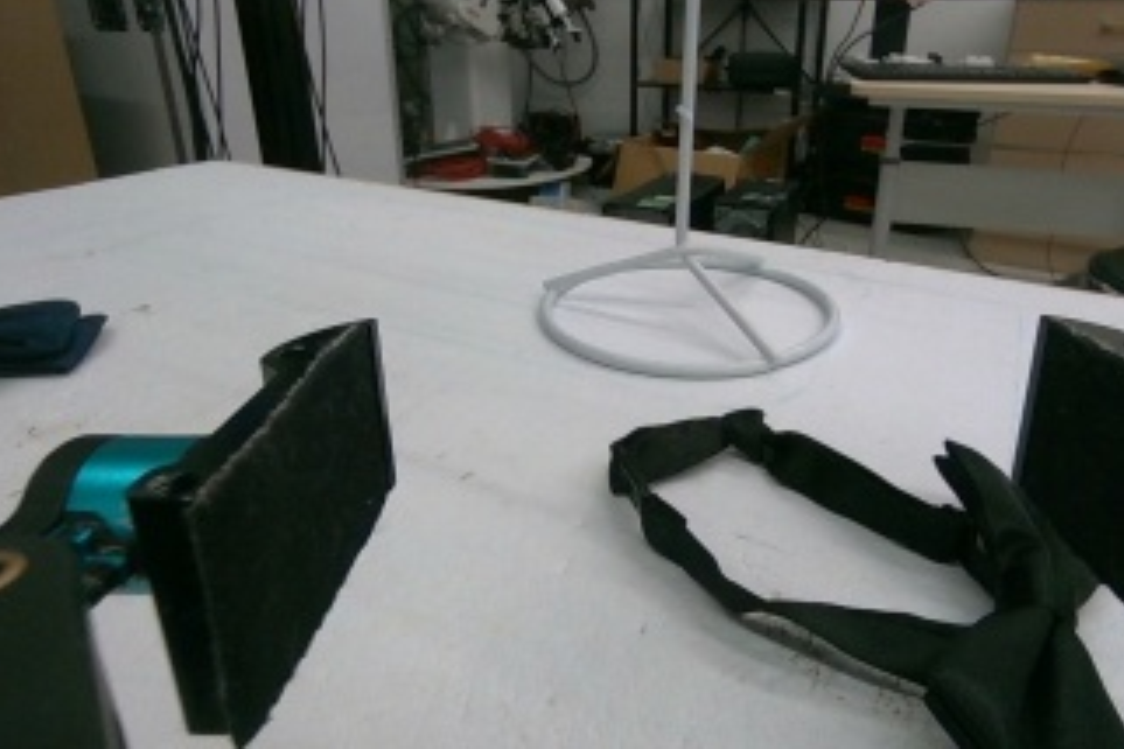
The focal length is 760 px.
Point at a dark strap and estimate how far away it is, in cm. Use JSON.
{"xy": [1017, 698], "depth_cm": 14.2}
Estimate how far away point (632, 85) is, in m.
3.234
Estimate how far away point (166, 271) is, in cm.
40.5
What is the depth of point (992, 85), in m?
1.335
